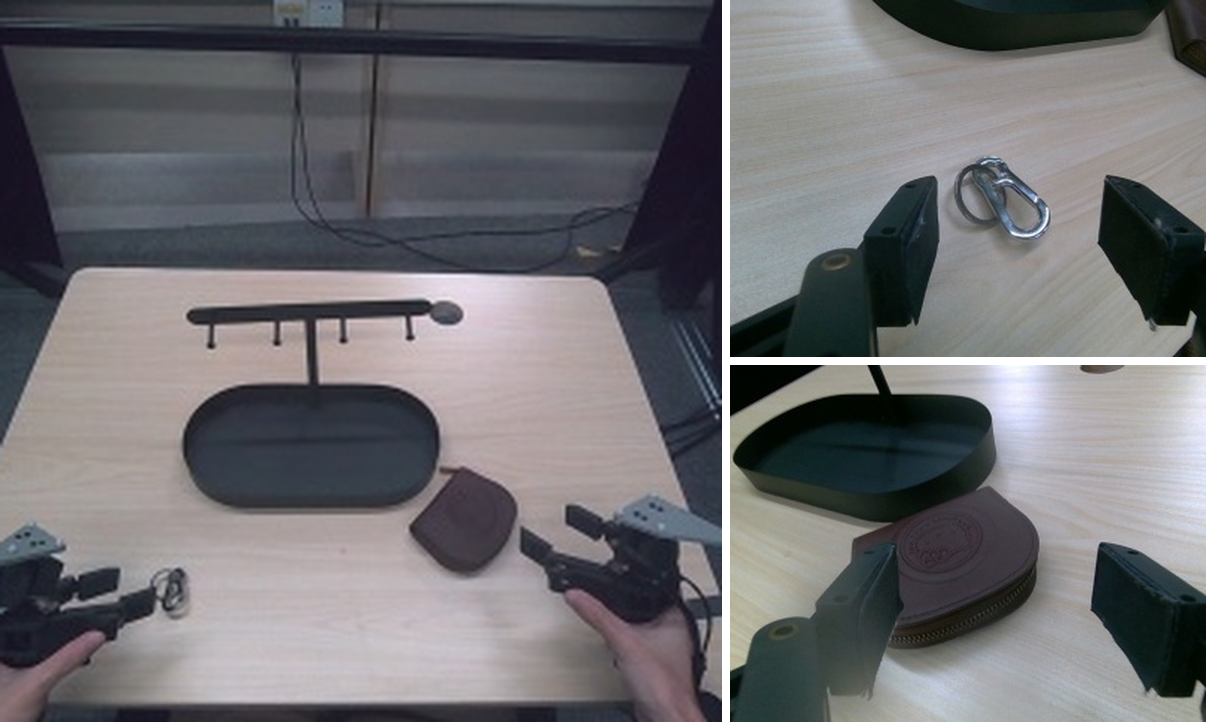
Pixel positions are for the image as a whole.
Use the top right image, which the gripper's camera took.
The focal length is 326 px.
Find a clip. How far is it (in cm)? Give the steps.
Position in the image: (1006, 198)
Endpoints: (964, 169), (1033, 238)
Size in pixels = √((1033 - 964)² + (238 - 169)²) = 98 px
Physical size ≈ 4.7 cm
Distance from the camera = focal length × physical size / size in pixels = 326 × 4.7 / 98 = 15.6 cm
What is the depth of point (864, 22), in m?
0.188
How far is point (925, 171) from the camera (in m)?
0.159
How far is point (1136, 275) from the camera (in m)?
0.081
